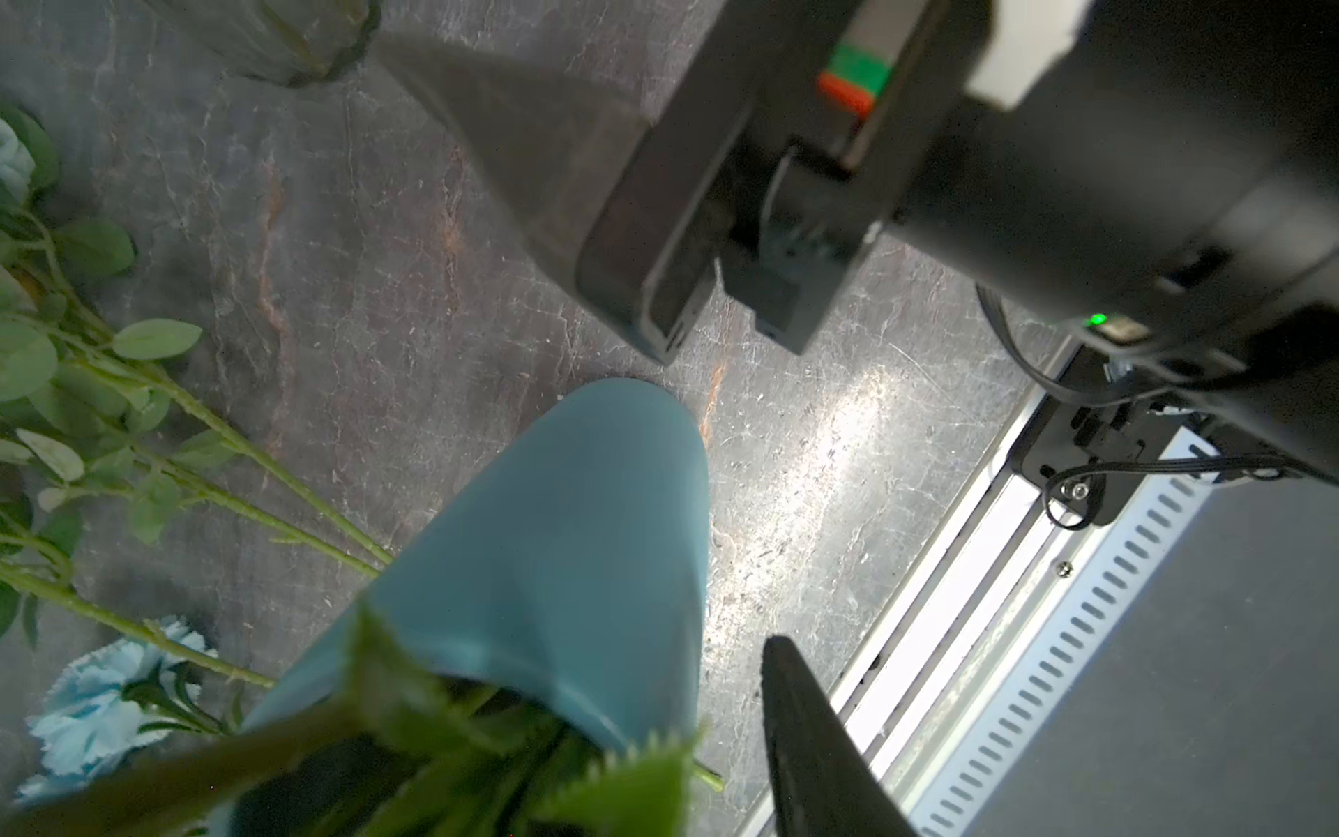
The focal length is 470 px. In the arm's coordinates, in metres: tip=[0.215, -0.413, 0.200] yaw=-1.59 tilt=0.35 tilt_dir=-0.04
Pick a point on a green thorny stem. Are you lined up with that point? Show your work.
Green thorny stem: pixel (146, 373)
Going straight down, the gripper lands at: (676, 670)
Offset right in the image ≈ -0.263 m
Offset up in the image ≈ 0.051 m
Image right, in the arm's axes = (cos(yaw), sin(yaw)) = (cos(-1.59), sin(-1.59)) = (-0.019, -1.000)
Image up, in the arm's axes = (-sin(yaw), cos(yaw)) = (1.000, -0.019)
Move = offset right · image right + offset up · image up = -0.263 · (-0.019, -1.000) + 0.051 · (1.000, -0.019) = (0.056, 0.262) m
Target = tip + move = (0.215, -0.413) + (0.056, 0.262) = (0.271, -0.151) m
Distance to move = √(0.056² + 0.262²) = 0.268 m
Lined up (within 0.02 m)? 0.268 ≥ 0.02, so no
